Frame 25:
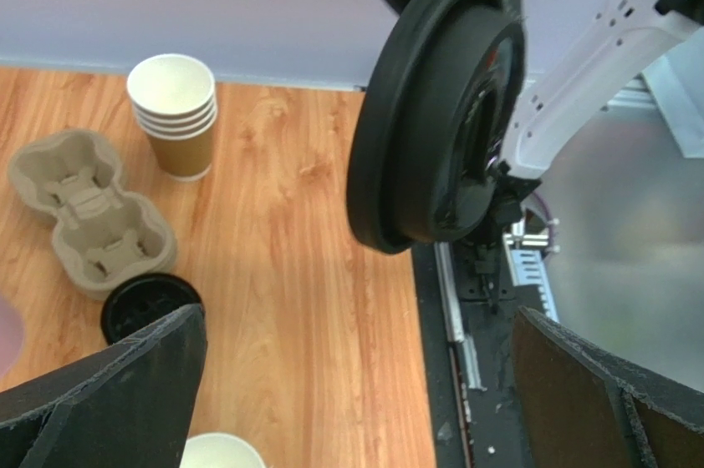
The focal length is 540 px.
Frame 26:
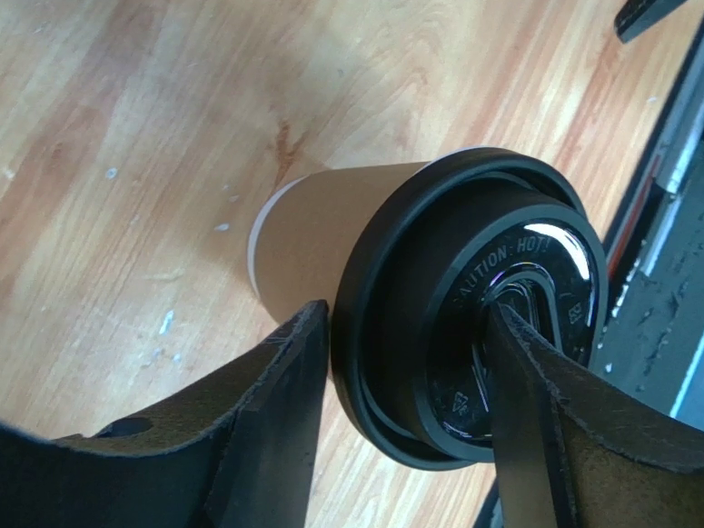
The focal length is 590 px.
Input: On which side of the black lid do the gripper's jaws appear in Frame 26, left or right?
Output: left
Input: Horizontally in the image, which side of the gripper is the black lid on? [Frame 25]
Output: left
